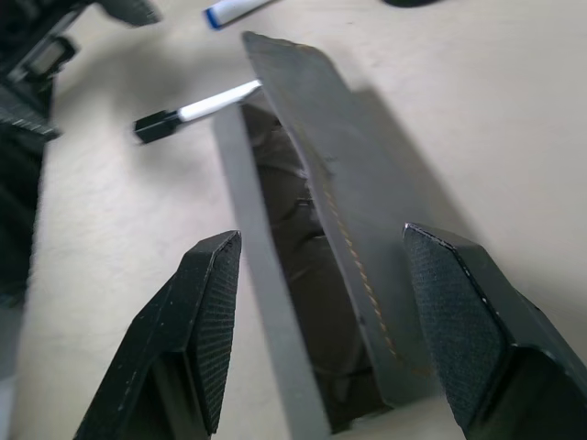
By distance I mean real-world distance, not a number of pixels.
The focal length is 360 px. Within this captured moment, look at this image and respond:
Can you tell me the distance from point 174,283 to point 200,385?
0.064ft

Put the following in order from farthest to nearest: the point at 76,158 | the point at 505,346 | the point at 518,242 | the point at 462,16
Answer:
the point at 76,158
the point at 462,16
the point at 518,242
the point at 505,346

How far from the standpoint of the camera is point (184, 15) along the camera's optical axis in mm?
298

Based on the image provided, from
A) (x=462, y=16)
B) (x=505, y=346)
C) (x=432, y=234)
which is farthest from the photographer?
(x=462, y=16)

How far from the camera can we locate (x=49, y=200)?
0.829 feet

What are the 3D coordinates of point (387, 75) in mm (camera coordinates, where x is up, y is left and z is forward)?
(76, -53, 193)

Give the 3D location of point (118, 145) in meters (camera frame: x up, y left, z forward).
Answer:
(0.051, 0.117, 0.251)

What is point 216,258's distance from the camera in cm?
7.8

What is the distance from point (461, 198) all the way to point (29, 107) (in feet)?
0.63

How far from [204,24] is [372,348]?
0.913 ft

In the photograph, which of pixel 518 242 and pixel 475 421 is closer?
pixel 475 421

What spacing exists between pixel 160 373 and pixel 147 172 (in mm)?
190

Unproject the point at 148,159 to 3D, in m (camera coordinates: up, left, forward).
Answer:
(0.038, 0.090, 0.233)

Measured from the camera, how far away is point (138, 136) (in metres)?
0.23

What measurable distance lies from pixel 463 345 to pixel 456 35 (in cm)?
17.9

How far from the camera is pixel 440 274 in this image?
0.08 m

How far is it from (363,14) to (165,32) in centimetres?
16.7

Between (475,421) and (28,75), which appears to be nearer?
(475,421)

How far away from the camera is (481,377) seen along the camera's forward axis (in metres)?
0.06

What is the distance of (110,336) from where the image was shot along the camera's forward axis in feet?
0.59

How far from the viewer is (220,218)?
0.617 ft

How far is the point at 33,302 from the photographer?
212 mm

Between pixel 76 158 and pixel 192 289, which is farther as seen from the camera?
pixel 76 158
